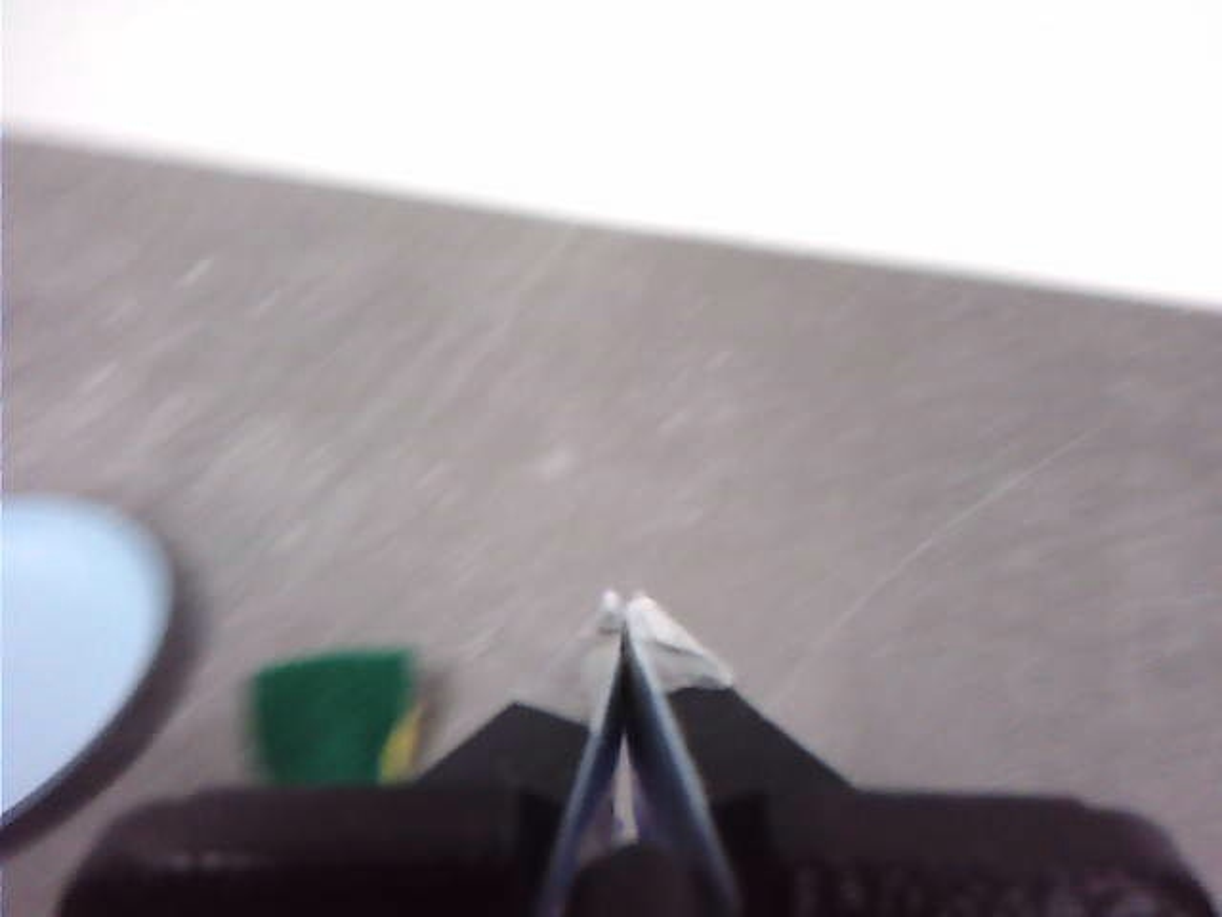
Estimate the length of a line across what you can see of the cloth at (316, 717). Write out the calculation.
Actual size ≈ 7.8 cm
Endpoints: (245, 721), (428, 713)
Apparent size = √((428 − 245)² + (721 − 713)²) = 183 px
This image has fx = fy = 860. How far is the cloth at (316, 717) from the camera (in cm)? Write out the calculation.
Depth = focal length × actual size / apparent size = 860 × 7.8 / 183 = 36.7 cm
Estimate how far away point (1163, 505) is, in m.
0.526
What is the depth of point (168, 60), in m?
0.811
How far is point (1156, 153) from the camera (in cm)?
65.8
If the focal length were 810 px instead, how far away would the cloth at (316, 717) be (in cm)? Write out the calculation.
Depth = focal length × actual size / apparent size = 810 × 7.8 / 183 = 34.5 cm
